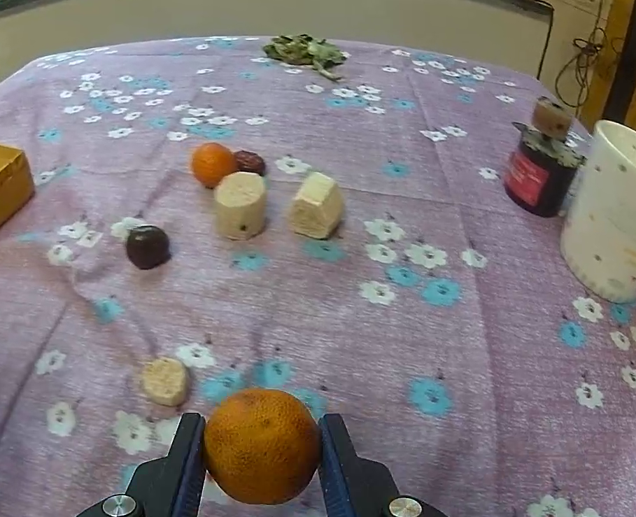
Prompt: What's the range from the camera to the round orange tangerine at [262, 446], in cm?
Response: 9.6 cm

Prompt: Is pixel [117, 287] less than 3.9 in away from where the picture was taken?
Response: nope

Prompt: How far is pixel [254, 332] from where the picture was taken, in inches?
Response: 8.8 in

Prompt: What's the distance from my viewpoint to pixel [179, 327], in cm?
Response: 22.1 cm

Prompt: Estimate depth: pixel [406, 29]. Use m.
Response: 1.174 m

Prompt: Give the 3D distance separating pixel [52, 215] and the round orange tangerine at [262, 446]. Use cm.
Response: 28.1 cm

